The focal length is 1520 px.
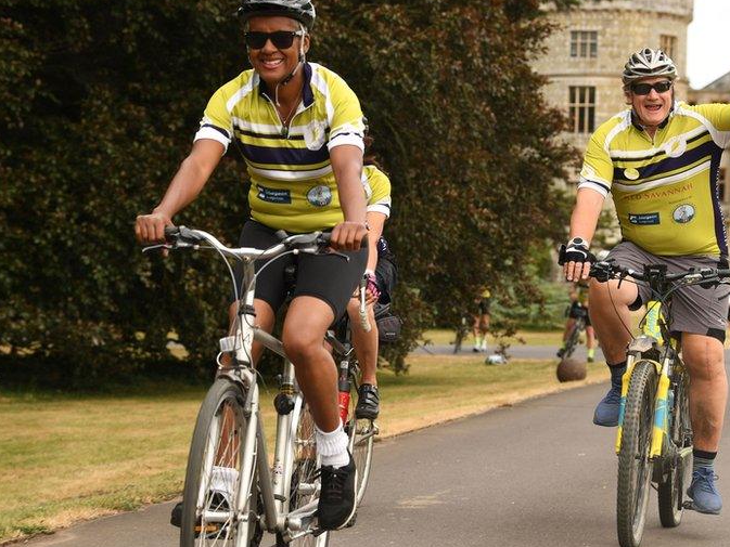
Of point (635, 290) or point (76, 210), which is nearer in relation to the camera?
point (635, 290)

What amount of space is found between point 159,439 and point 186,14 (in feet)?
19.9

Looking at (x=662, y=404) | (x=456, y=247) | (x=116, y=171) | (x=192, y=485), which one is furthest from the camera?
(x=456, y=247)

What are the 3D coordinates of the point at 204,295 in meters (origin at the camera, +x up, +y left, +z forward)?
(-0.24, 1.78, 16.92)

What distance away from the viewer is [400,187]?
18504 millimetres

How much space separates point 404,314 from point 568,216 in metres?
27.5

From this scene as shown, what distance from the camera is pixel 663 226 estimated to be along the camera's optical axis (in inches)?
299

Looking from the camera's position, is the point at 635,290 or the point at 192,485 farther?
the point at 635,290

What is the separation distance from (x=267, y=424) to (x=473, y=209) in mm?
6616

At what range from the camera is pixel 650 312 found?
728 centimetres

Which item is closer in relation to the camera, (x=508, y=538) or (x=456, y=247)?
(x=508, y=538)

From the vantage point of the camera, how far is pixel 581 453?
35.6 ft

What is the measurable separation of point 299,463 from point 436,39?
12.1 m

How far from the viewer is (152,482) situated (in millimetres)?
9262

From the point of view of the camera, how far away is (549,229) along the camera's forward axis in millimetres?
24761

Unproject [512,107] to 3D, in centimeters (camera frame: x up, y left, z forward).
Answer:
(239, -213, 2181)

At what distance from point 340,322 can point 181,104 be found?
10.2 metres

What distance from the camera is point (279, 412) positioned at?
5613 millimetres

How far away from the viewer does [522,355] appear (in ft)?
99.9

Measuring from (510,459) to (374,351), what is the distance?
301 centimetres

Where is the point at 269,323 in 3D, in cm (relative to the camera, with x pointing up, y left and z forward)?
(-19, 37, 586)

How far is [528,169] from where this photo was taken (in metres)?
23.8

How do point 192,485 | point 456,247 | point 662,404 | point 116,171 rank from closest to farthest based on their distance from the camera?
point 192,485
point 662,404
point 116,171
point 456,247
